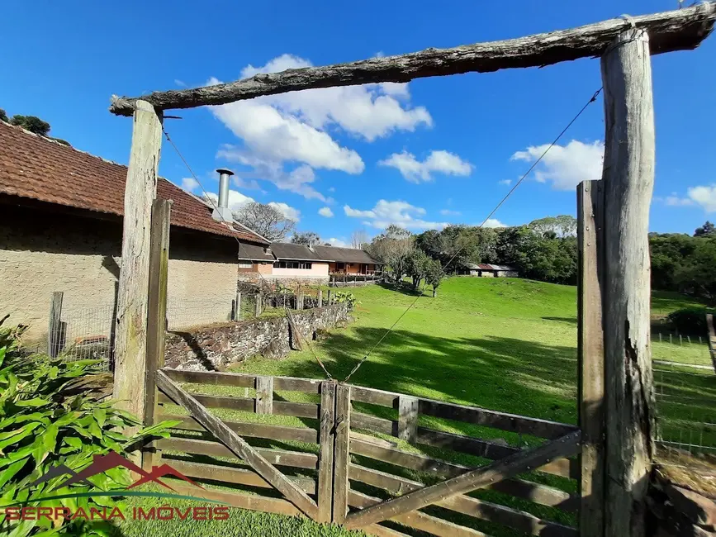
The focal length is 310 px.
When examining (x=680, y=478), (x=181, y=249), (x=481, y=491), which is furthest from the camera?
(x=181, y=249)

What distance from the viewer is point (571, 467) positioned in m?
2.12

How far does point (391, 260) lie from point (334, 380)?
3781 cm

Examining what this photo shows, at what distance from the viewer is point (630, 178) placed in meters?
1.98

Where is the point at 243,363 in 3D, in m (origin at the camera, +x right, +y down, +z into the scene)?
(-2.90, 2.41, 7.89)

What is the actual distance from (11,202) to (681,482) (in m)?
8.02

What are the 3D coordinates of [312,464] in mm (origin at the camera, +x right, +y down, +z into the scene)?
(-382, 1651, 2625)

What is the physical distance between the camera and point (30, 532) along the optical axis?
72.7 inches

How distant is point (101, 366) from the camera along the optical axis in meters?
4.65

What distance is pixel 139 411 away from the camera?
306cm

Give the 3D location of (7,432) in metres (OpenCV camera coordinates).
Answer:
(-2.32, 1.08, 2.06)

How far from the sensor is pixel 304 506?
262 cm

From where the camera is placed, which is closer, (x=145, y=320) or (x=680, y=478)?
(x=680, y=478)

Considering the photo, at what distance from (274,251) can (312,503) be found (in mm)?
35637

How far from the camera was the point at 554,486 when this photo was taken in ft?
12.1

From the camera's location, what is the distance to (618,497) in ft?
6.42

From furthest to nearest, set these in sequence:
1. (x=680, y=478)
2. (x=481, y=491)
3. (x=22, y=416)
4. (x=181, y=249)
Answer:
(x=181, y=249), (x=481, y=491), (x=22, y=416), (x=680, y=478)

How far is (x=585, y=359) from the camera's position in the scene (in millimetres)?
2123

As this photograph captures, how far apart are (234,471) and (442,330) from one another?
14.4m

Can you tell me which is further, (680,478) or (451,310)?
(451,310)

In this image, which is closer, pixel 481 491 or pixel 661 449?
pixel 661 449

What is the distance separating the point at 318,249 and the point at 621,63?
42869 millimetres

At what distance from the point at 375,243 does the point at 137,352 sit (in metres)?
51.6
